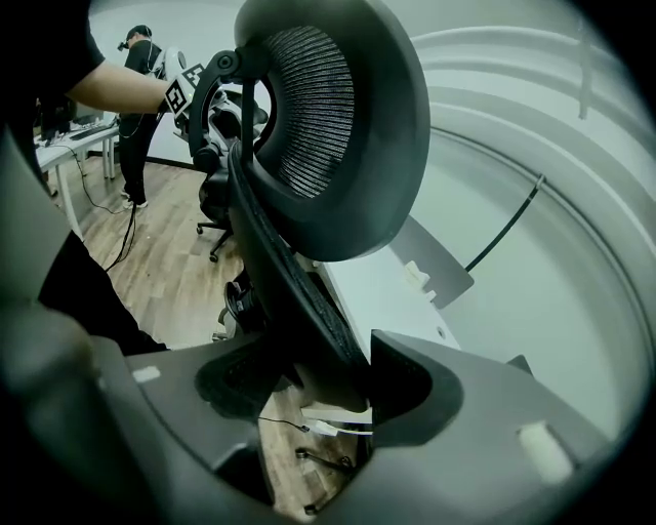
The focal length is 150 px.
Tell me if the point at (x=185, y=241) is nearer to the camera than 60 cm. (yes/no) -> No.
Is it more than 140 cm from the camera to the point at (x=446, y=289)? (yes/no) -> No.
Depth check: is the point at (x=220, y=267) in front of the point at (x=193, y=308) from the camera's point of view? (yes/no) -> No.
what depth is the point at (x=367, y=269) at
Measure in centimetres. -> 65.7 cm, roughly.
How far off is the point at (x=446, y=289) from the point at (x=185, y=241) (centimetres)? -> Just about 186.2 cm.
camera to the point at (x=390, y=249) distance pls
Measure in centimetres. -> 95.3 cm or so.
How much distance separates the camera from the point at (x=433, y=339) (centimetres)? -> Around 50.9 cm.
